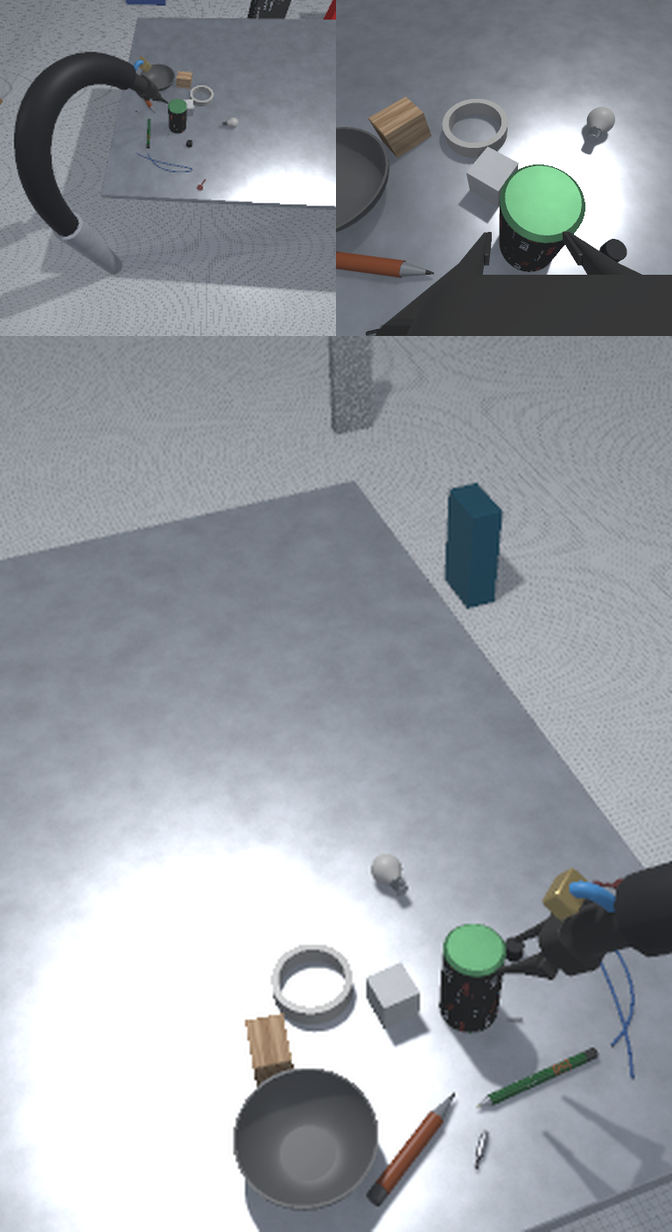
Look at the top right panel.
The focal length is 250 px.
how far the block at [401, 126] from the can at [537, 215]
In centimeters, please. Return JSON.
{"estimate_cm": 22.6}
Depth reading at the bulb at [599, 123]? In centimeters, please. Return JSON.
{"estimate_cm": 35.8}
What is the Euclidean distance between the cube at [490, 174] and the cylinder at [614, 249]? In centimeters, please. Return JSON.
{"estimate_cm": 15.7}
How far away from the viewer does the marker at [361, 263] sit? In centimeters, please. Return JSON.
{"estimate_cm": 26.5}
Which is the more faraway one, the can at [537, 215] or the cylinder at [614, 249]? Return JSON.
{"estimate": "cylinder"}
